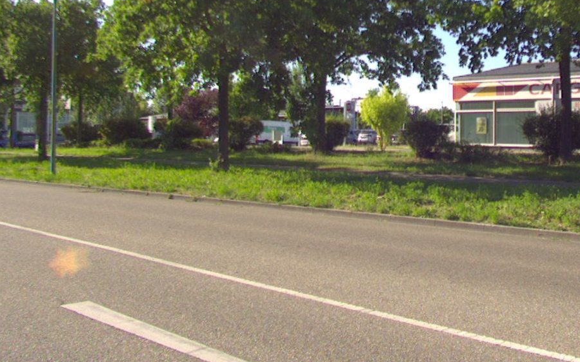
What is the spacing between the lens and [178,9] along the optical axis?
1714cm

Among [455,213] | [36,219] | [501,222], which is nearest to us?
[501,222]

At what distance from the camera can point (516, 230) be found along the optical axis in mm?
10463

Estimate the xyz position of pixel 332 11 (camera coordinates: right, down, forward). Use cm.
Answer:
(125, -483, 1858)

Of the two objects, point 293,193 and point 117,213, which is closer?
point 117,213

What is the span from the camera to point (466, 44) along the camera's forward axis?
76.2 ft

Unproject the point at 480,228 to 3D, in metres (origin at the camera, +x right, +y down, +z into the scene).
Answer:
(3.29, 0.82, 10.85)

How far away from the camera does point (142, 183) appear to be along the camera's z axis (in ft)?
62.9

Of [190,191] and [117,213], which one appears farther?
[190,191]

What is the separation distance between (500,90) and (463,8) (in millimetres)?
15133

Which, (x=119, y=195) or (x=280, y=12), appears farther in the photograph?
(x=119, y=195)

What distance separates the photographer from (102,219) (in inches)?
510

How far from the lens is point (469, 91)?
35266 millimetres

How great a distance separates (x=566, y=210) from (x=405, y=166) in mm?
14151

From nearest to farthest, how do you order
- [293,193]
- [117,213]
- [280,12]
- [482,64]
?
1. [117,213]
2. [293,193]
3. [280,12]
4. [482,64]

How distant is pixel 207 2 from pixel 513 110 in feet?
71.2

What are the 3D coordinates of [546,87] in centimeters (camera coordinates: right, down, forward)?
(1338, -467, 3185)

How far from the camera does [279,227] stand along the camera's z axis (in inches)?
456

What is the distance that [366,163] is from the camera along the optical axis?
2634 centimetres

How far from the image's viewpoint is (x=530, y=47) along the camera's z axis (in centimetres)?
2083

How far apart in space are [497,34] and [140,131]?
95.3 feet

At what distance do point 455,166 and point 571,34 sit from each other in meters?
7.21

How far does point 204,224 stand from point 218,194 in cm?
458
